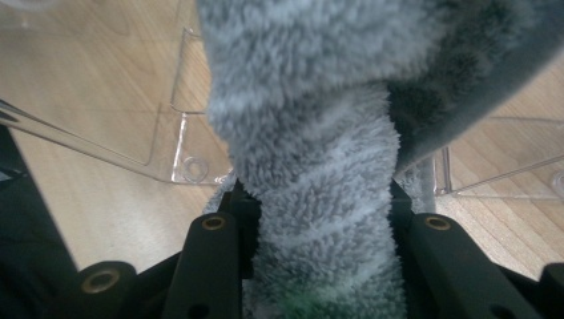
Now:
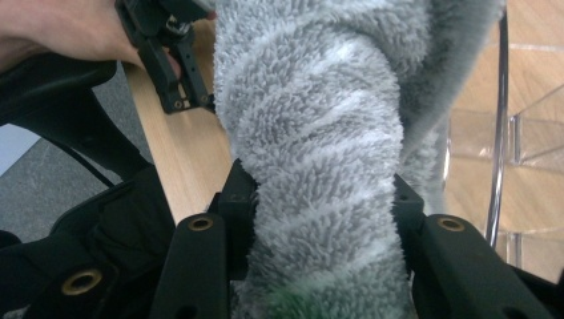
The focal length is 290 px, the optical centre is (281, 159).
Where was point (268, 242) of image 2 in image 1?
moved
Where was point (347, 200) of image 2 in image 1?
moved
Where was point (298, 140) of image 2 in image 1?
moved
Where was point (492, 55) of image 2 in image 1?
out of view
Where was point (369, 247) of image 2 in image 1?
moved
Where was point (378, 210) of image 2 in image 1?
moved
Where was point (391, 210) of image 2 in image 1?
moved
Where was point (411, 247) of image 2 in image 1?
on the gripper
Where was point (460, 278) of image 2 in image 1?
on the gripper
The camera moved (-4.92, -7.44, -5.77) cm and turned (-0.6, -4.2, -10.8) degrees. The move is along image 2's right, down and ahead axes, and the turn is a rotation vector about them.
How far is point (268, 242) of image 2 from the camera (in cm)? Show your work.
Match in image 1: it moved, so can't triangulate
Depth ≈ 7.4 cm
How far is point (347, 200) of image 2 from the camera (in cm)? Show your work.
Match in image 1: it moved, so can't triangulate
Depth ≈ 6.8 cm
